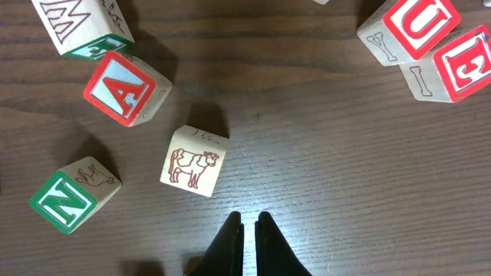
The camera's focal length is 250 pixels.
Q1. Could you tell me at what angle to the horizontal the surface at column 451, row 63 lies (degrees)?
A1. 2°

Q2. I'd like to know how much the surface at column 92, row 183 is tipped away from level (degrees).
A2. 88°

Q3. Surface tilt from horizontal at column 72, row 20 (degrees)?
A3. 1°

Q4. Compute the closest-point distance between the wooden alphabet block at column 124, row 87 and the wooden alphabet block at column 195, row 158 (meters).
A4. 0.02 metres

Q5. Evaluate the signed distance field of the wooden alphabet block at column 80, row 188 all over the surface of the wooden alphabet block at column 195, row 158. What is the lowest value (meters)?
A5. 0.04 metres

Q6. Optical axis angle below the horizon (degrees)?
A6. 79°

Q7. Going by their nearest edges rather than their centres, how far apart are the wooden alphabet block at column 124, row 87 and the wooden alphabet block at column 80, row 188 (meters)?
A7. 0.04 metres

